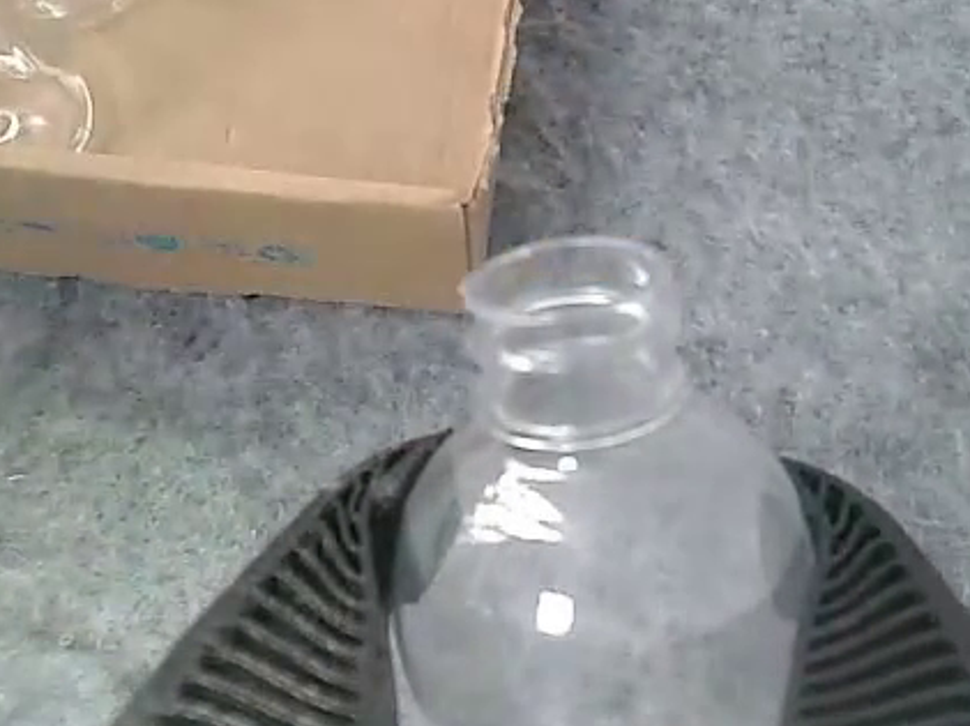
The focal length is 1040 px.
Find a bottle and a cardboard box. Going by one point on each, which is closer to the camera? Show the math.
Bottle: at (604, 563), depth ≈ 11.1 cm
Cardboard box: at (302, 84), depth ≈ 25.5 cm
Depths: 11.1 < 25.5
Answer: bottle
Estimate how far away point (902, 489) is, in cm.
22.4
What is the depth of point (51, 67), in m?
0.253
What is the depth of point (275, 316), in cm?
23.5
